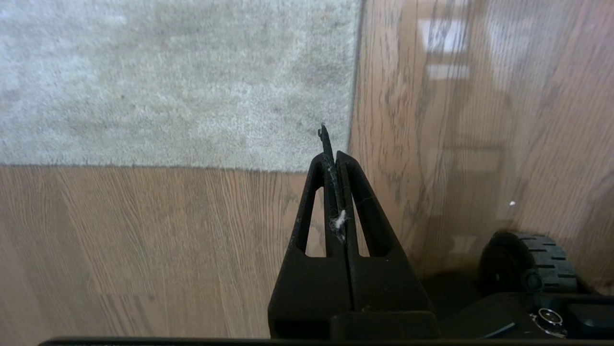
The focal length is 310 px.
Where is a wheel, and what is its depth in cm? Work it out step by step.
Location: (525, 265)
Endpoints: (480, 262), (567, 261)
Size in the image = √((567 - 480)² + (262 - 261)²) = 87 px
Actual size ≈ 13.7 cm
Depth = focal length × actual size / size in the image = 310 × 13.7 / 87 = 48.8 cm
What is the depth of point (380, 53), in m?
0.43
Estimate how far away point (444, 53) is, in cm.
43.1
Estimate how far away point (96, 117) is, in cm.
47.4
